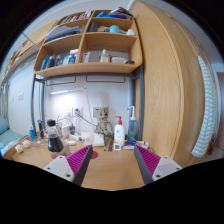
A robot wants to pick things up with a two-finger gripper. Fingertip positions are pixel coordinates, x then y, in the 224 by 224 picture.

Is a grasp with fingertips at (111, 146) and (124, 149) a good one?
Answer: Yes

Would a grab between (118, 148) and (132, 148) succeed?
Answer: No

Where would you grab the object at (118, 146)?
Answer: [[110, 147], [124, 148]]

